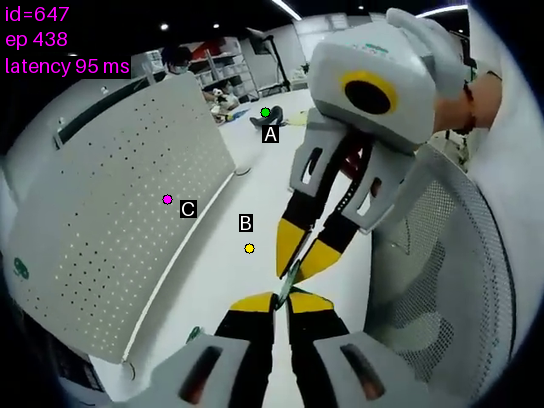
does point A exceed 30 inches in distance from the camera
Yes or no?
Yes.

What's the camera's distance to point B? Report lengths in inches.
13.7 inches.

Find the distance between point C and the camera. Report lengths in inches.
14.3 inches.

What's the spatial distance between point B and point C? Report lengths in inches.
8.8 inches.

